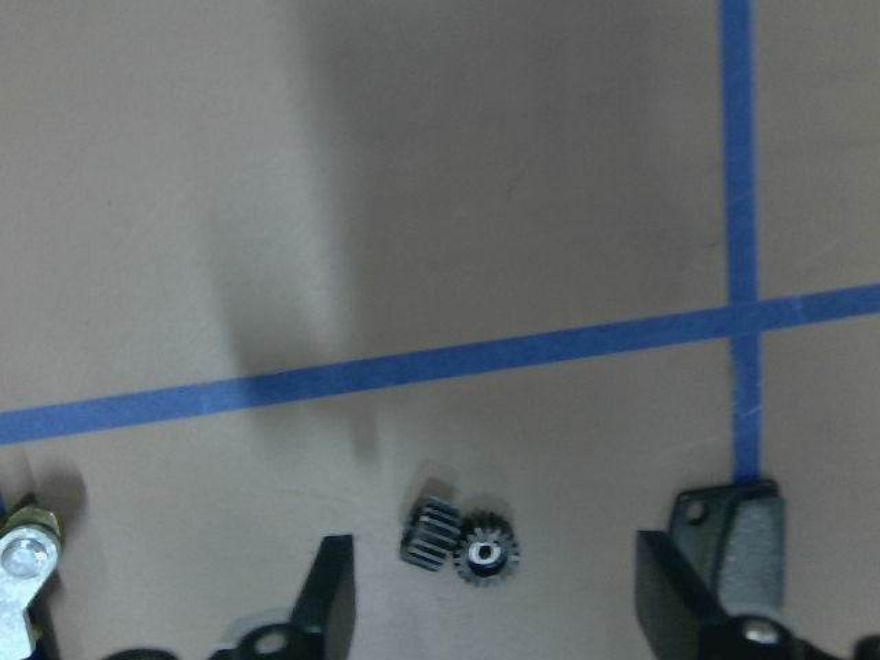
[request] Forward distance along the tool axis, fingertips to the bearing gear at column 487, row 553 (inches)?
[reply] ~1.8 inches
